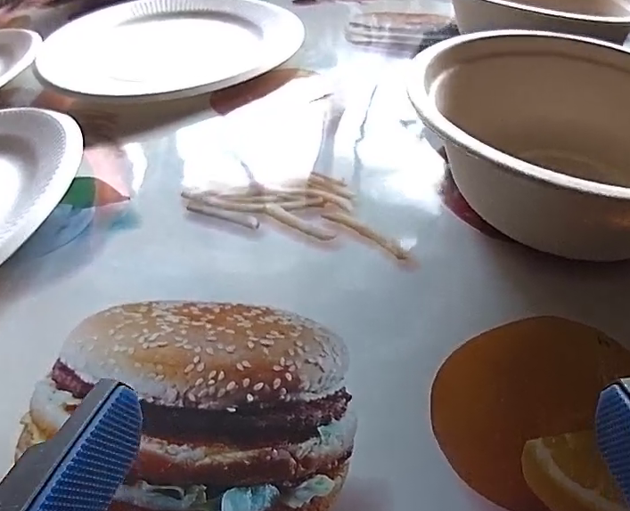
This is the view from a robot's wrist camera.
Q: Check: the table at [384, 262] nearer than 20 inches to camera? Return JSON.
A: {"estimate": true}
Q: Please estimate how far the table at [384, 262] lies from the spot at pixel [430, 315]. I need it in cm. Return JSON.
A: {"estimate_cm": 2.8}
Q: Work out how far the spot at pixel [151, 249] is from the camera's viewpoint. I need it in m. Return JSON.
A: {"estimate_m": 0.194}
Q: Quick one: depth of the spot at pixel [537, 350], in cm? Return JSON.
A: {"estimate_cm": 14.8}
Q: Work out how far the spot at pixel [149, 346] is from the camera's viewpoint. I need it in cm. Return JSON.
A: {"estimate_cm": 16.1}
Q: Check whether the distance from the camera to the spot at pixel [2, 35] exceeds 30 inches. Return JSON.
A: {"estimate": false}
